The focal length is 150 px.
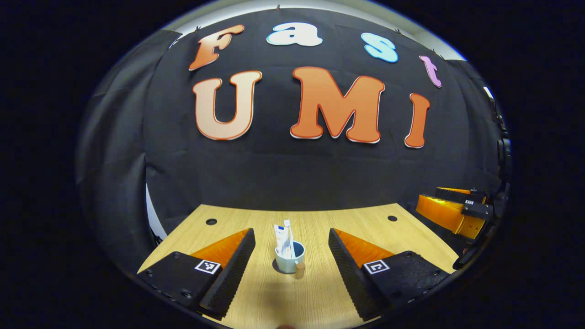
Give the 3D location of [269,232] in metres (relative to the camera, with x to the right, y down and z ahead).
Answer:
(-0.088, 0.296, 0.523)

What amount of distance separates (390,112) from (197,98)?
31.51 inches

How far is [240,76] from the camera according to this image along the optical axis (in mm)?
417

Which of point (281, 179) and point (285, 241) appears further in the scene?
point (281, 179)

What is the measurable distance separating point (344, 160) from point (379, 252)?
0.517m

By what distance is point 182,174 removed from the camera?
55.7 centimetres

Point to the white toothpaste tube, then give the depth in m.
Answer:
(279,239), 0.296 m

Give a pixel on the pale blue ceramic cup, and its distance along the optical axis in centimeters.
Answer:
(289, 262), 28.0 centimeters

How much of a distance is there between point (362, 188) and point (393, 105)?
0.458 m

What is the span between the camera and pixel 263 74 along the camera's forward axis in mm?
421

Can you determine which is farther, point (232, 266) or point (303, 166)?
point (303, 166)

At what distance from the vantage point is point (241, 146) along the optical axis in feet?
1.741

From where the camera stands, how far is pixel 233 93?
0.445m

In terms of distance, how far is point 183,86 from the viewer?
0.397 metres

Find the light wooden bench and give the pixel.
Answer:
[315, 292]

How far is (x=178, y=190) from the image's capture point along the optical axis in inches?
22.53

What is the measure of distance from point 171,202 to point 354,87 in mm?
1040

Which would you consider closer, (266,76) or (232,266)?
(232,266)

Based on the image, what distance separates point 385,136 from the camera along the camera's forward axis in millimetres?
524

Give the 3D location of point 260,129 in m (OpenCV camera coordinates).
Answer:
(-0.114, -0.156, 0.508)
